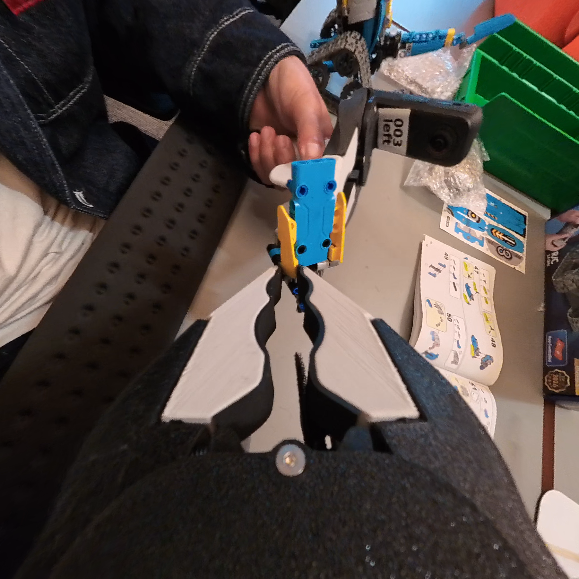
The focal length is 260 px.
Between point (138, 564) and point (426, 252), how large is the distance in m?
0.41

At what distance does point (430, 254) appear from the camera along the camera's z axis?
1.219 feet

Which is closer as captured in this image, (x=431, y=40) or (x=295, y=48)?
(x=295, y=48)

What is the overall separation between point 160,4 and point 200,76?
0.209 feet

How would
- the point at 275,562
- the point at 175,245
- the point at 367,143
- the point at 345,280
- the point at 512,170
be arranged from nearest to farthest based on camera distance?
the point at 275,562 → the point at 367,143 → the point at 175,245 → the point at 345,280 → the point at 512,170

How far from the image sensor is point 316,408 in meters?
0.07

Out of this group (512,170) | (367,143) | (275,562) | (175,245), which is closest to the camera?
(275,562)

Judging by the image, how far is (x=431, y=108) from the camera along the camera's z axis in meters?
0.21

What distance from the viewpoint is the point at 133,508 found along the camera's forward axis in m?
0.04

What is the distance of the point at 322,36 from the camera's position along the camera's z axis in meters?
0.42

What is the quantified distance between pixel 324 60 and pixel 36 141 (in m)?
0.37

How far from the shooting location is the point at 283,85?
23.1 cm

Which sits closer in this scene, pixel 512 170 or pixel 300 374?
pixel 300 374

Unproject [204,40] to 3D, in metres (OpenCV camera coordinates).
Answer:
(-0.079, -0.234, 0.250)

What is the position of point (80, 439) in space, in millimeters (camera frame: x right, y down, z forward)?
(-163, 118, 202)

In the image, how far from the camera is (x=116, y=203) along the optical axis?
0.992ft

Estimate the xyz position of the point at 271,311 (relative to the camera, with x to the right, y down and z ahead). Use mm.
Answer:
(-7, 9, 103)

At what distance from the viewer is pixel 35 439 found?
0.634 ft

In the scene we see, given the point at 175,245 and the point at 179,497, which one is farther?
the point at 175,245

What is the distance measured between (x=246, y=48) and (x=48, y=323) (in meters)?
0.30

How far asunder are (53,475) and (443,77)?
734 mm

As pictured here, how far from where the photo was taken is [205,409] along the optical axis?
0.212ft

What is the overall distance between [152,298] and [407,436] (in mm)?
245
